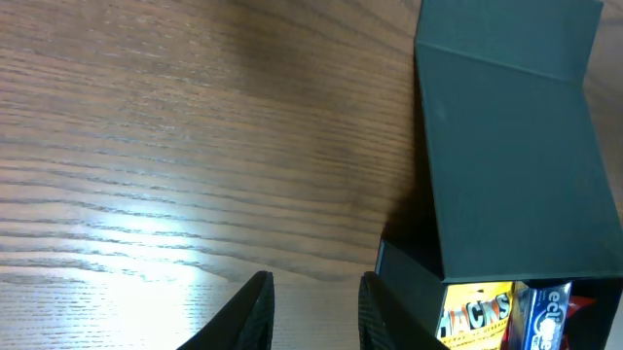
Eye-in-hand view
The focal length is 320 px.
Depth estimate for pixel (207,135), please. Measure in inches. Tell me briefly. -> Pixel (207,135) has a depth from the camera of 8.5 inches.
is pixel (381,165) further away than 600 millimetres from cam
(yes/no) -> no
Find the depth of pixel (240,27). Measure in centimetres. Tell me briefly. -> Measured from the camera, pixel (240,27) is 21.0 centimetres away.
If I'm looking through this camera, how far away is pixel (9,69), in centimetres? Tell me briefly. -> The estimated depth of pixel (9,69) from the camera is 17.7 centimetres.
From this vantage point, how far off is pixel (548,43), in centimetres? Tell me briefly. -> Seen from the camera, pixel (548,43) lies at a depth of 29.2 centimetres.
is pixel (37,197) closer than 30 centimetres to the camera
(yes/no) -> yes
